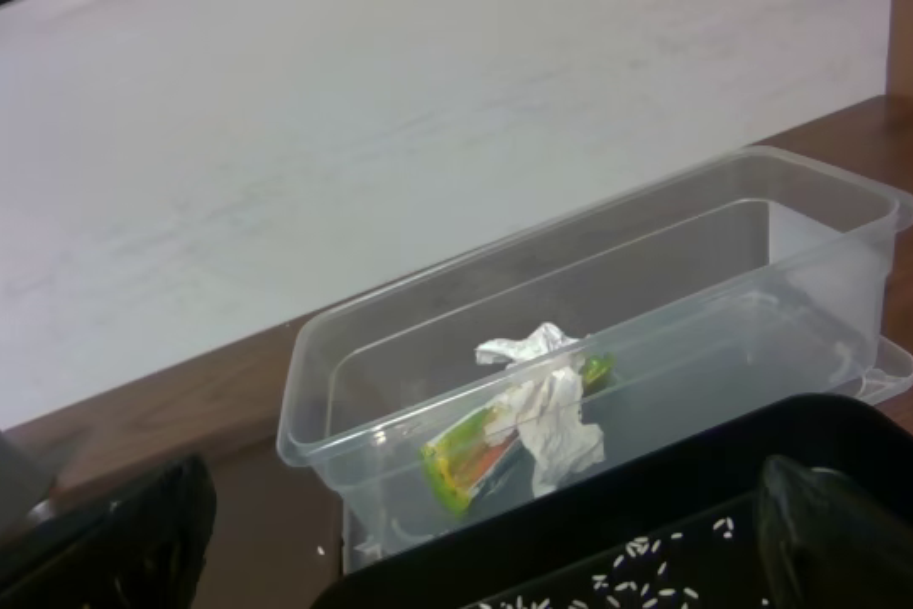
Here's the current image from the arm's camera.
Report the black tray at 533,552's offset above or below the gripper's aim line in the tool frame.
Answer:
143 millimeters down
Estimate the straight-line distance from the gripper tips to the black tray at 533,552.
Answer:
~185 millimeters
